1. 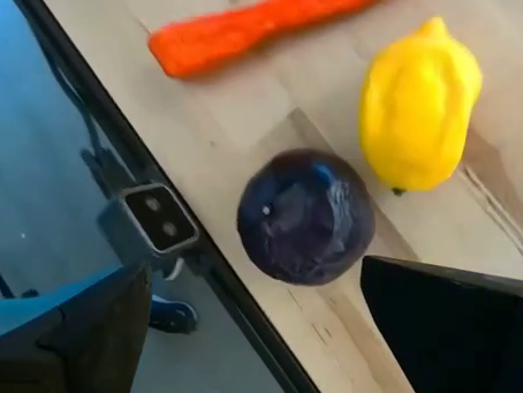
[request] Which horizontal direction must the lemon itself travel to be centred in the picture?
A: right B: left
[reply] B: left
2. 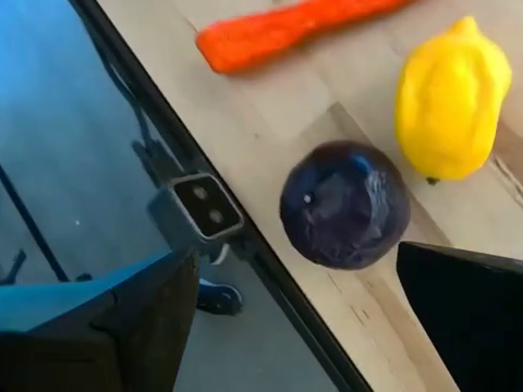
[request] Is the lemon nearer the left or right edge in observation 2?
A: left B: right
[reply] B: right
